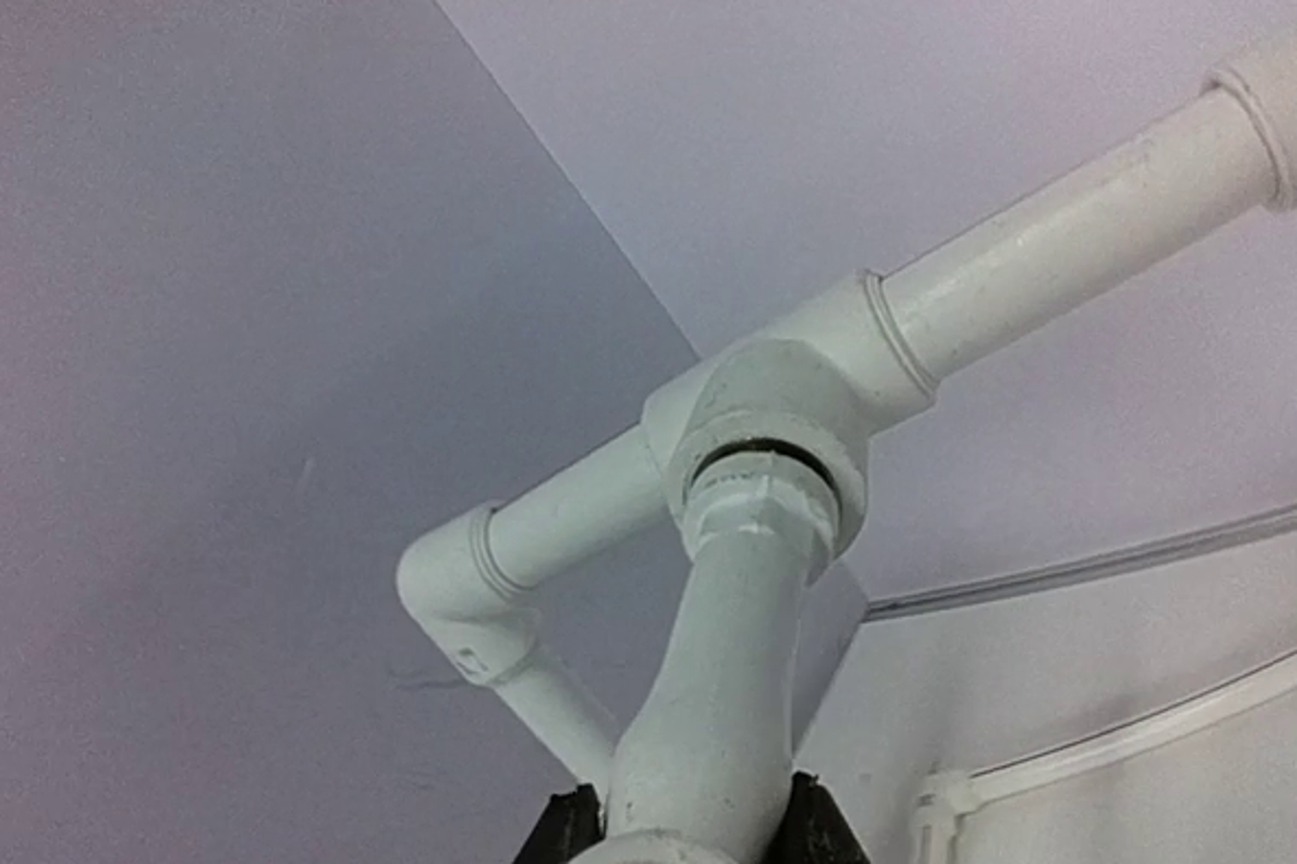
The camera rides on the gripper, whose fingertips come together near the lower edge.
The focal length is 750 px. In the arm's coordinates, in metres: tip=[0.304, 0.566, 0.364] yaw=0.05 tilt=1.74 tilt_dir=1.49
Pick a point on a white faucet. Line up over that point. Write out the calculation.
White faucet: pixel (729, 666)
Spot straight below the gripper: below the picture
Offset right in the picture ≈ 0.016 m
Offset up in the picture ≈ 0.005 m
Picture right, in the arm's axes = (cos(yaw), sin(yaw)) = (cos(0.05), sin(0.05)) = (0.999, 0.050)
Picture up, in the arm's axes = (-sin(yaw), cos(yaw)) = (-0.050, 0.999)
Move = offset right × picture right + offset up × picture up = 0.016 × (0.999, 0.050) + 0.005 × (-0.050, 0.999) = (0.016, 0.006) m
New position = tip + move = (0.304, 0.566) + (0.016, 0.006) = (0.320, 0.572) m
Length of the move = √(0.016² + 0.006²) = 0.017 m
Lined up before moving (within 0.02 m)? 0.017 < 0.02, so yes
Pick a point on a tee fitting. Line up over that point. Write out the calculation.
Tee fitting: pixel (764, 388)
Spot straight below the gripper: below the picture
Offset right in the picture ≈ 0.040 m
Offset up in the picture ≈ 0.059 m
Picture right, in the arm's axes = (cos(yaw), sin(yaw)) = (cos(0.05), sin(0.05)) = (0.999, 0.050)
Picture up, in the arm's axes = (-sin(yaw), cos(yaw)) = (-0.050, 0.999)
Move = offset right × picture right + offset up × picture up = 0.040 × (0.999, 0.050) + 0.059 × (-0.050, 0.999) = (0.037, 0.061) m
New position = tip + move = (0.304, 0.566) + (0.037, 0.061) = (0.341, 0.627) m
Length of the move = √(0.037² + 0.061²) = 0.071 m
Lined up before moving (within 0.02 m)? 0.071 ≥ 0.02, so no
